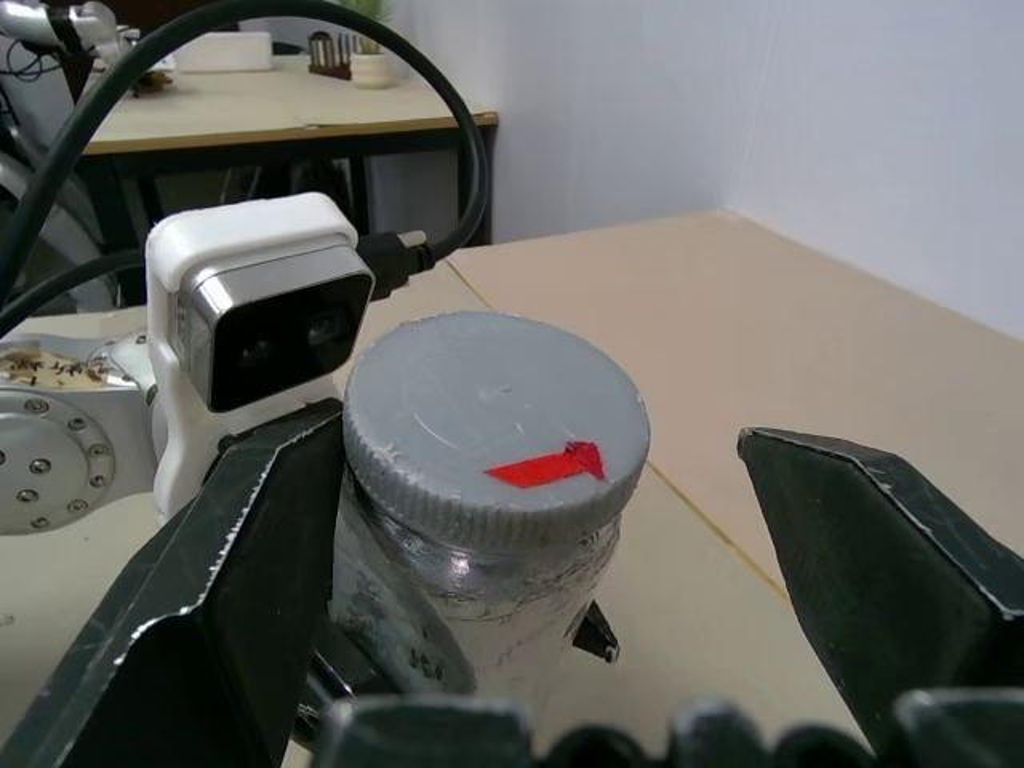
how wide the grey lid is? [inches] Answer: 1.7 inches
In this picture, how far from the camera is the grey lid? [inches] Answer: 3.7 inches
